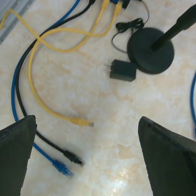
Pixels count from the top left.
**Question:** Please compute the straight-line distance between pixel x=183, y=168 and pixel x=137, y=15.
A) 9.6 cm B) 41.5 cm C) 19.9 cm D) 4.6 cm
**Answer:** B

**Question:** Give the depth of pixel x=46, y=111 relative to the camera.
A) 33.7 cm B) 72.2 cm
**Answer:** A

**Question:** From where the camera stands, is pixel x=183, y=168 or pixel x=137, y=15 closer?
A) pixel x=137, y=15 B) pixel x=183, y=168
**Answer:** B

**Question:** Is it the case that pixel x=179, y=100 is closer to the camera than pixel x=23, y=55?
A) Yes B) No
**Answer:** B

